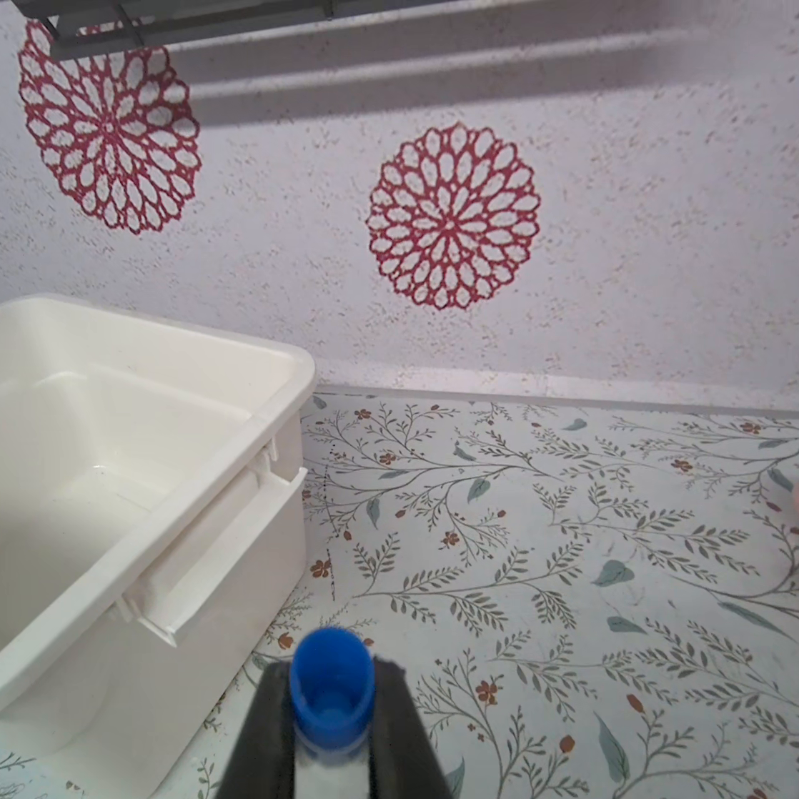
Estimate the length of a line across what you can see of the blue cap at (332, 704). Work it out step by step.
Actual span ≈ 2.1 cm
Endpoints: (332, 627), (332, 762)
Apparent span = 762 − 627 = 135 px
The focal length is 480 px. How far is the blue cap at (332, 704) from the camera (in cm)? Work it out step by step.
Depth = focal length × actual span / apparent span = 480 × 2.1 / 135 = 7.5 cm
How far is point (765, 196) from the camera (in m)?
0.41
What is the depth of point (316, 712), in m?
0.08
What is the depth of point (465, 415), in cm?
51.2
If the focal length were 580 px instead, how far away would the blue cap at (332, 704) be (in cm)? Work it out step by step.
Depth = focal length × actual span / apparent span = 580 × 2.1 / 135 = 9.0 cm
